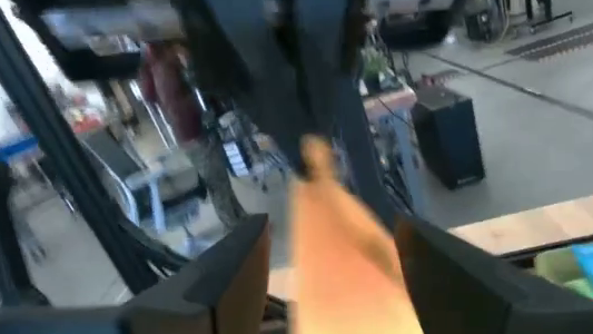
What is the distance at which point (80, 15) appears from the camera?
14.3 centimetres

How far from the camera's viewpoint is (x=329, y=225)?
118mm

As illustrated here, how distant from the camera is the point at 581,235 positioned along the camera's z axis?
1.743 feet

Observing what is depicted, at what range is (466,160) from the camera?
2.37m

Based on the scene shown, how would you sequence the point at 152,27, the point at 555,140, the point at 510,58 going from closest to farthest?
1. the point at 152,27
2. the point at 555,140
3. the point at 510,58

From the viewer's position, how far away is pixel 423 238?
0.290 ft

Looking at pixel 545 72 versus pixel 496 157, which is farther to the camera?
pixel 545 72

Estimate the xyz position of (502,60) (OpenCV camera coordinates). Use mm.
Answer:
(2525, -1301, 4352)

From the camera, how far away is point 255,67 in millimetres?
131

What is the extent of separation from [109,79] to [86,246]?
4264mm

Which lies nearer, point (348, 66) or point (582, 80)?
point (348, 66)

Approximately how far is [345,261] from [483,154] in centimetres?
288.3

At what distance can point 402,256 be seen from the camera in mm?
102

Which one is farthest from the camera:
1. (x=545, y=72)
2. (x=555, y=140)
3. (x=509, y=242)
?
(x=545, y=72)

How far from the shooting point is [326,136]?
0.12m

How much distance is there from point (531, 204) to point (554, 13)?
4.33 meters

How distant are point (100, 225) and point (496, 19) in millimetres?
5518

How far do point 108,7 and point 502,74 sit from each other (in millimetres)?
4703

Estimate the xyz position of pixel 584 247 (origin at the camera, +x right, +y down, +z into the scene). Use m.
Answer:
(0.353, 0.099, 0.429)

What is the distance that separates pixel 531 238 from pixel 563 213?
0.09 meters

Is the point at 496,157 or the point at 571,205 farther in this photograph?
the point at 496,157

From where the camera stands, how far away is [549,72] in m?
3.60

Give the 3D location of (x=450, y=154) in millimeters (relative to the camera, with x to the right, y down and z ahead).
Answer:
(1014, -84, 2354)
